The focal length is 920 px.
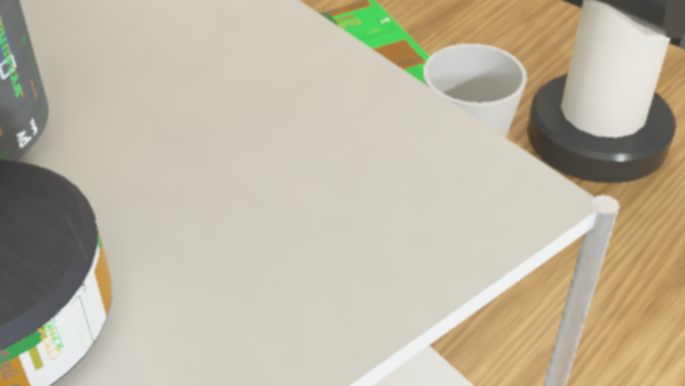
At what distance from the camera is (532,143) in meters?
0.86

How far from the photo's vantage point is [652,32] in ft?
2.47

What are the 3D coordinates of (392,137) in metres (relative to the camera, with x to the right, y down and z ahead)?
(0.020, -0.022, 0.366)

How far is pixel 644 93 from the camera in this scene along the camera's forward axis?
79.9 cm

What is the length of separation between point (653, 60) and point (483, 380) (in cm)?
30.5

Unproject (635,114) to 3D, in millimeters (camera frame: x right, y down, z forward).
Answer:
(255, -68, 815)

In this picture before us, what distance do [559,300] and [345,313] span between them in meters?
0.47

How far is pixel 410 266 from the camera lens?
0.32 metres

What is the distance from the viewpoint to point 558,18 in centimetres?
102.2

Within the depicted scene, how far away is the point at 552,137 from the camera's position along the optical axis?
0.83 m

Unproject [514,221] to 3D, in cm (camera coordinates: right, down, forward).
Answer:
(6.1, 1.0, 33.3)

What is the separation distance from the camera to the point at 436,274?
1.034 feet

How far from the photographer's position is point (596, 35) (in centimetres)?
76.9

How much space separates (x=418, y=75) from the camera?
0.93 metres
